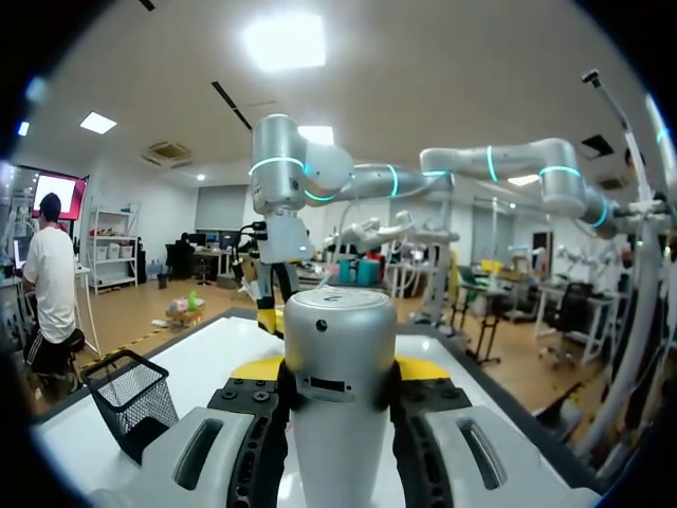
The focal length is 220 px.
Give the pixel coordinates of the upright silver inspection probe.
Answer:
[341, 338]

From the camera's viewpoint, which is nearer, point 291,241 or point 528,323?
point 291,241

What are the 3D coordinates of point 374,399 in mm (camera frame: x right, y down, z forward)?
(13, 57, 80)

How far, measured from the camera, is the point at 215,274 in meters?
4.633

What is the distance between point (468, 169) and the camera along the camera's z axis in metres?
0.528

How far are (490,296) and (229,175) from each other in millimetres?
5384

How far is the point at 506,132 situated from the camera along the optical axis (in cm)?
190.7

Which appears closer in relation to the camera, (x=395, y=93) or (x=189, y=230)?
(x=395, y=93)

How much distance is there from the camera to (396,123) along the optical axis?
2412 millimetres

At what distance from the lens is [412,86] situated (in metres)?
1.631

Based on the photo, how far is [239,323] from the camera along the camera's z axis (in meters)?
0.550

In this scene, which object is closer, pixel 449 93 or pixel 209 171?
pixel 449 93

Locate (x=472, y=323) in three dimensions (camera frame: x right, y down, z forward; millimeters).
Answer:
(1978, 944, 2964)

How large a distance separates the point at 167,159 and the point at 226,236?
2.419 metres

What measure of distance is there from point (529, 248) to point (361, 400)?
585.8cm

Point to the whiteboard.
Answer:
[216, 355]

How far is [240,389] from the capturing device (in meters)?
0.069

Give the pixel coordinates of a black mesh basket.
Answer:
(129,394)

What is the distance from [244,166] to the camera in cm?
402.5

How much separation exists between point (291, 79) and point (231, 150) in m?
2.175
